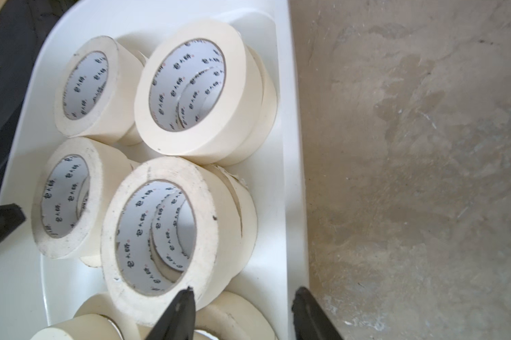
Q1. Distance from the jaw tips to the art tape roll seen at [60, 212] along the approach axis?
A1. 145 mm forward.

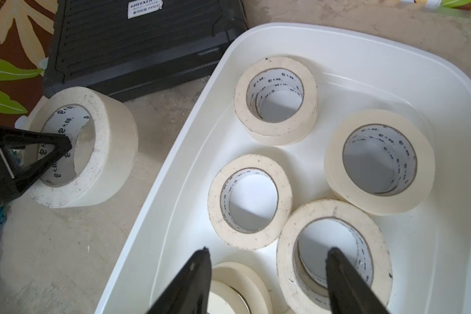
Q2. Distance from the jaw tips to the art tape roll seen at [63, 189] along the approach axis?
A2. 106 mm forward.

